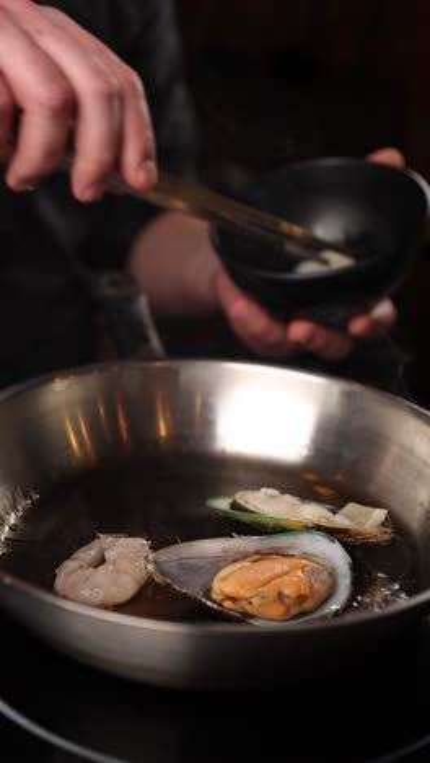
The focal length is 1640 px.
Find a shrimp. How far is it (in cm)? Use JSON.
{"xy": [105, 571], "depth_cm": 72.3}
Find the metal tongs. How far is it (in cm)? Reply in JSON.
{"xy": [228, 216], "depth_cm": 91.2}
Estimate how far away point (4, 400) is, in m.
0.813
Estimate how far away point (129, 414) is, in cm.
86.1
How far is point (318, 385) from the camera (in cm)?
86.4
